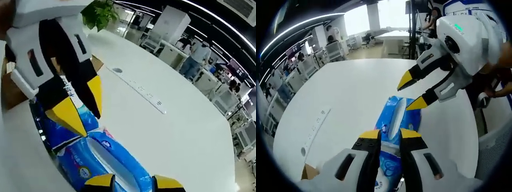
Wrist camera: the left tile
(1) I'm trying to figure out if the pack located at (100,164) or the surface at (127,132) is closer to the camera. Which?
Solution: The pack located at (100,164)
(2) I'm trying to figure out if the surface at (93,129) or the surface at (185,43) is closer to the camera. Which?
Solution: The surface at (93,129)
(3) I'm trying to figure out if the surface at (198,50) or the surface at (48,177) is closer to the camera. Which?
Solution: The surface at (48,177)
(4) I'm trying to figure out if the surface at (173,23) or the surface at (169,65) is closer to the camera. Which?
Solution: The surface at (169,65)
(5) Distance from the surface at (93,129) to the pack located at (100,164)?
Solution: Approximately 8.6 cm
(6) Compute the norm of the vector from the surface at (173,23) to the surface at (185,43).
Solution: Approximately 109.6 cm
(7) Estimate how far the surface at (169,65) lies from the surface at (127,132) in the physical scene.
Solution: Approximately 302.8 cm
